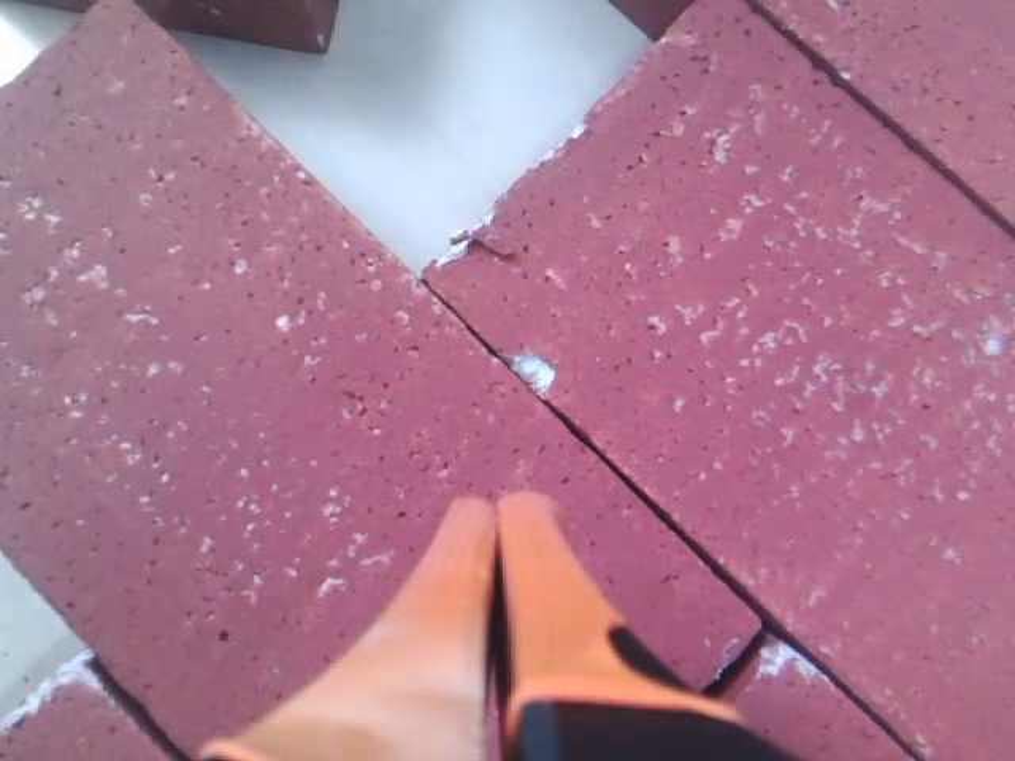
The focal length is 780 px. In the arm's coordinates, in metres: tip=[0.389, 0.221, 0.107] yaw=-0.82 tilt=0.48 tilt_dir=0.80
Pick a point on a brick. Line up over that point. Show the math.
Brick: pixel (763, 302)
Where the gripper would land: (504, 512)
Gap right in the image ≈ 0.067 m
Gap up in the image ≈ 0.056 m
Image right, in the arm's axes = (cos(yaw), sin(yaw)) = (cos(-0.82), sin(-0.82)) = (0.682, -0.731)
Image up, in the arm's axes = (-sin(yaw), cos(yaw)) = (0.731, 0.682)
Move = gap right × image right + gap up × image up = 0.067 × (0.682, -0.731) + 0.056 × (0.731, 0.682) = (0.087, -0.011) m
New position = tip + move = (0.389, 0.221) + (0.087, -0.011) = (0.476, 0.210) m
Distance to move = √(0.087² + (-0.011)²) = 0.088 m
Lined up before the move (within 0.02 m)? 0.088 ≥ 0.02, so no
